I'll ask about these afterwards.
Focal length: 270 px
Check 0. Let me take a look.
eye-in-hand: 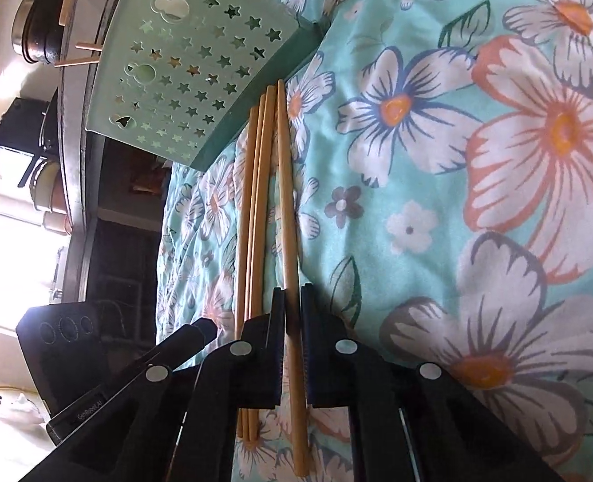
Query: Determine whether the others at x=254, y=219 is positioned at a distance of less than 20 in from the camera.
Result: Yes
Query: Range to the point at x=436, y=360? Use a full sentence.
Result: The point at x=436, y=360 appears at a camera distance of 2.8 in.
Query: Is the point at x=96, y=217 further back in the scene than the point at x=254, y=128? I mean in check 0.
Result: Yes
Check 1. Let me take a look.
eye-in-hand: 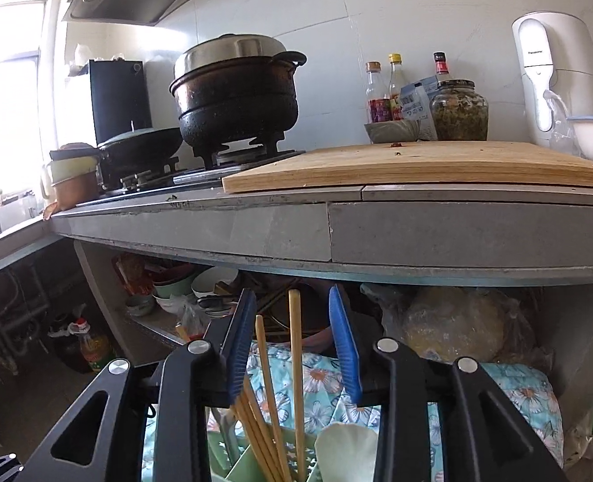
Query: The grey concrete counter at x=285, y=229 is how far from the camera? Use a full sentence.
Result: The grey concrete counter at x=285, y=229 lies at roughly 10.5 in from the camera.
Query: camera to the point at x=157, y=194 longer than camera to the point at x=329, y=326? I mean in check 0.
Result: Yes
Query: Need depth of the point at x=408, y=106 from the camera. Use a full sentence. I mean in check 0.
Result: The point at x=408, y=106 has a depth from the camera of 3.5 in.
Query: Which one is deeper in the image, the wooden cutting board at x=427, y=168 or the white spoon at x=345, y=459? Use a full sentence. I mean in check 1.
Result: Of the white spoon at x=345, y=459 and the wooden cutting board at x=427, y=168, the one with the larger depth is the wooden cutting board.
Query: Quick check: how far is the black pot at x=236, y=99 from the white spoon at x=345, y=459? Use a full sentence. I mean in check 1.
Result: Between the black pot at x=236, y=99 and the white spoon at x=345, y=459, the distance is 21.1 in.
